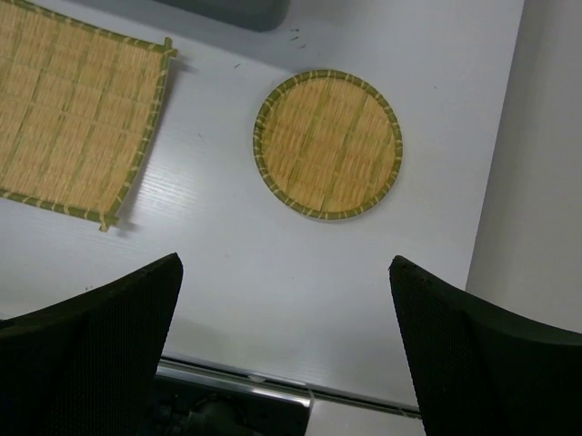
> If I drew a straight line from the spot at <339, 78> to the spot at <387, 411>, how long would it be in centimeters?
40.2 centimetres.
> From where this photo was taken, how far away is the spot at <344, 23> in centimeters?
44.2 centimetres.
> Between the spot at <67, 249> and the spot at <182, 60>, how far is it in centimeters?
24.7 centimetres.
> Give me the direct distance from the spot at <237, 208> to the spot at <344, 23>. Measure in centimeters.
26.6 centimetres.
